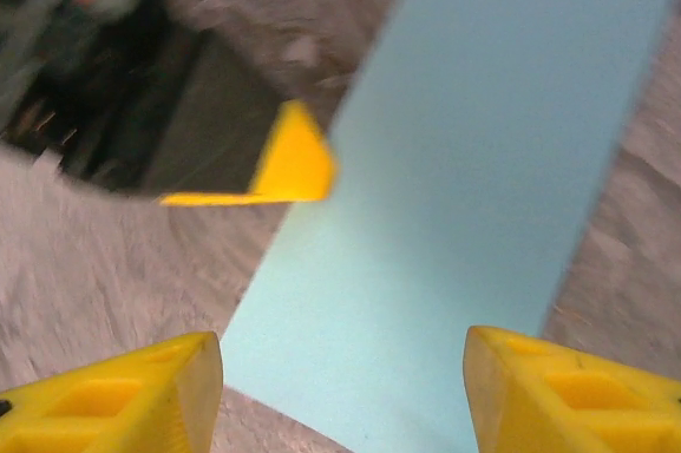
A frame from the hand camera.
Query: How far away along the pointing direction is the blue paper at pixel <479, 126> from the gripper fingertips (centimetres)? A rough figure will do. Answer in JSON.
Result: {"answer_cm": 11}
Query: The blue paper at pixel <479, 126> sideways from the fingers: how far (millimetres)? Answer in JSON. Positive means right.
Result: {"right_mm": 56}
